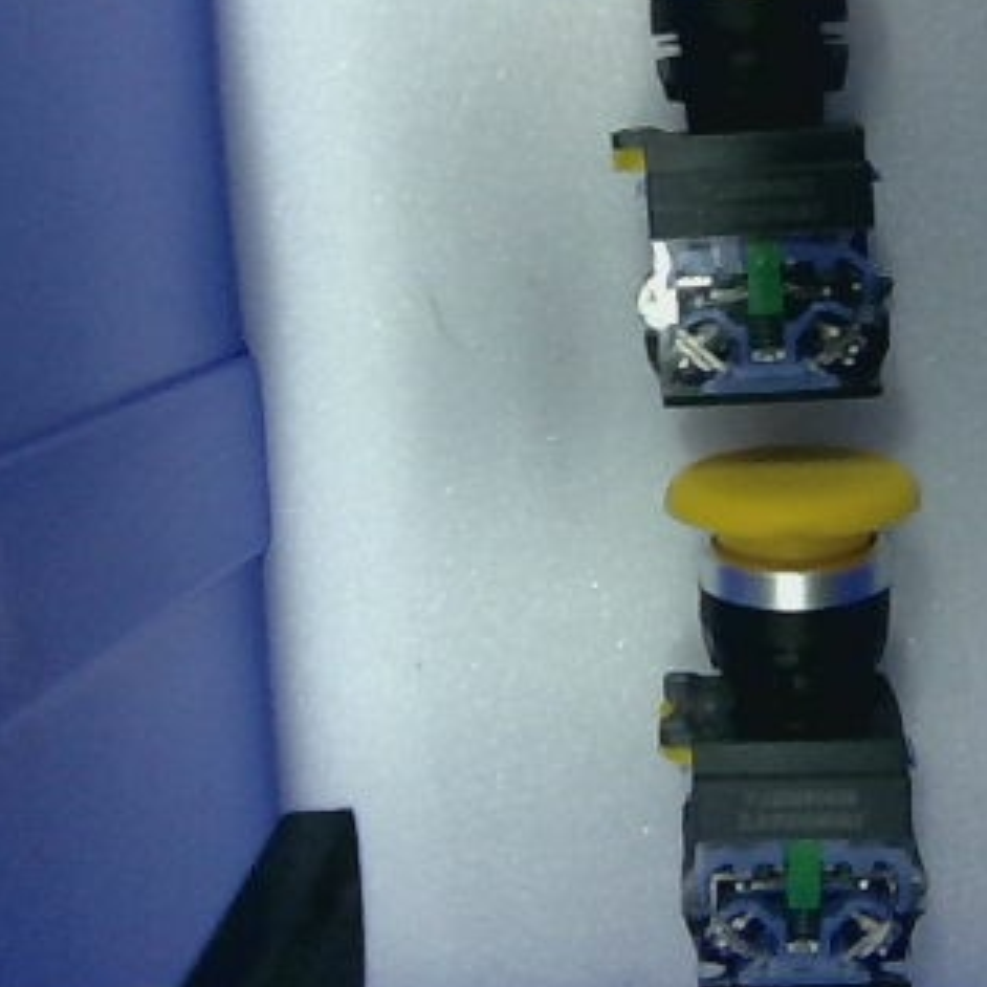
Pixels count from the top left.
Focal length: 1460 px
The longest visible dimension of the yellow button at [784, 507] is 4 centimetres.
